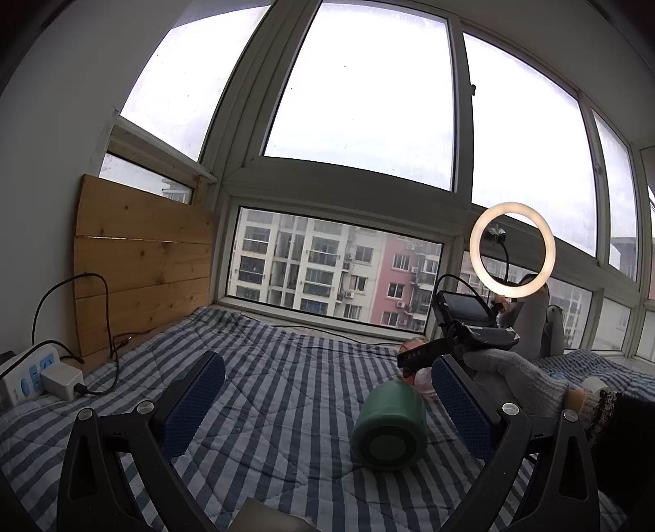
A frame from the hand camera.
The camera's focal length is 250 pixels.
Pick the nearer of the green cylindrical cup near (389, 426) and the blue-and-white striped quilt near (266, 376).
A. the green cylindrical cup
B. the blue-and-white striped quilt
A.
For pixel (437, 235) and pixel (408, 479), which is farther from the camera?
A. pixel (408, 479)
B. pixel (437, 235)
B.
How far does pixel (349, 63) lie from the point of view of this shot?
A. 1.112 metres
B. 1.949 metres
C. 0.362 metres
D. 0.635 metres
D.
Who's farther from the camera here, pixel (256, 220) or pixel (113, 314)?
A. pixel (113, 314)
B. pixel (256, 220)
B.
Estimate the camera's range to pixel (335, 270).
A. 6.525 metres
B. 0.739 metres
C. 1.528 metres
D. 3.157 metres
B.
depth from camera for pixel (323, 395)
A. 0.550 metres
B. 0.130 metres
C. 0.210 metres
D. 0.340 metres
D.
